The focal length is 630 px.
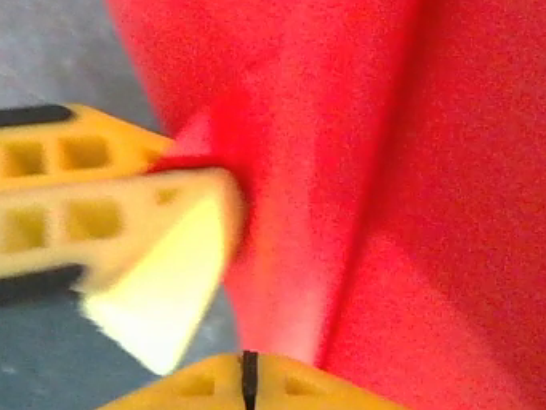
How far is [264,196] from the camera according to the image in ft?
0.401

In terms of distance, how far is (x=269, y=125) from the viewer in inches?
4.56

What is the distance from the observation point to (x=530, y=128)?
83mm

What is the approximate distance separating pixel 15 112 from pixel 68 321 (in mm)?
51

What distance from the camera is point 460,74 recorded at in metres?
0.088

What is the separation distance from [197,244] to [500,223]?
0.055 meters

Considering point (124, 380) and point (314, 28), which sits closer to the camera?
point (314, 28)

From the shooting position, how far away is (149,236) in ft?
0.363

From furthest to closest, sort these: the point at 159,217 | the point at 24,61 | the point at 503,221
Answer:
the point at 24,61 → the point at 159,217 → the point at 503,221

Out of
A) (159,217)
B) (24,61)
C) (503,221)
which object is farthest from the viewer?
(24,61)

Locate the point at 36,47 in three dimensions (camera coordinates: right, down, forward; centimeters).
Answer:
(-7.1, -4.7, 18.2)

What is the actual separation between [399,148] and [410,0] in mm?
23

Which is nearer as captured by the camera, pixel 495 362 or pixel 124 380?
pixel 495 362

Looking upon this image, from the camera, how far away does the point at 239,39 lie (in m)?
0.118

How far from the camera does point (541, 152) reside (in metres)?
0.083

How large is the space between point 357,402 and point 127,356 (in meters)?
0.055

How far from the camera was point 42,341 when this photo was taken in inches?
4.23

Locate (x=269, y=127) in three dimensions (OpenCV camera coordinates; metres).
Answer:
(-0.001, -0.015, 0.116)

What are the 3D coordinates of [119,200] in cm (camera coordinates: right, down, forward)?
(-2.8, -0.1, 11.5)

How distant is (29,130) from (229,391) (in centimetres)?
7.6

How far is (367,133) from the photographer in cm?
10.1

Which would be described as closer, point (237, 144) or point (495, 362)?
point (495, 362)

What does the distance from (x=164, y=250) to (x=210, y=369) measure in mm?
31
